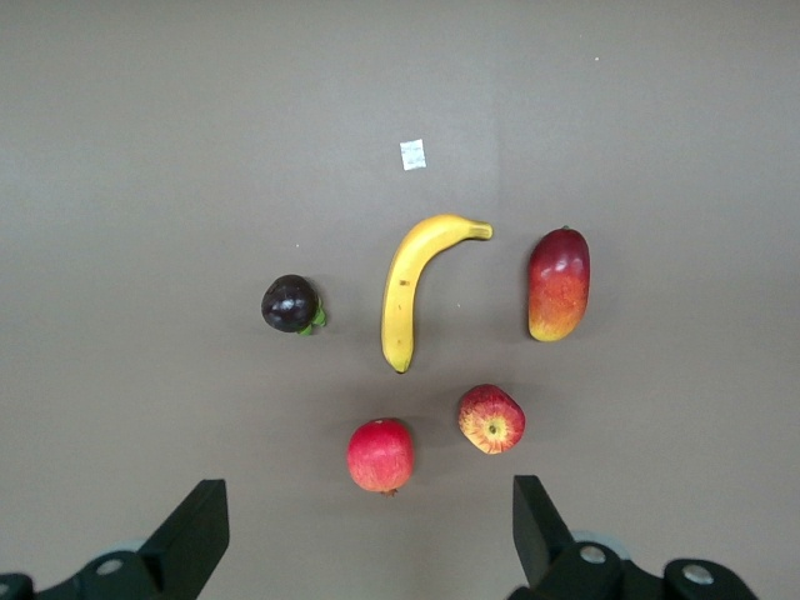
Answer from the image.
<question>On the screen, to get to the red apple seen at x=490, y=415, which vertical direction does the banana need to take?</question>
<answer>down</answer>
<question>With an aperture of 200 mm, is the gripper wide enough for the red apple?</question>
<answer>yes</answer>
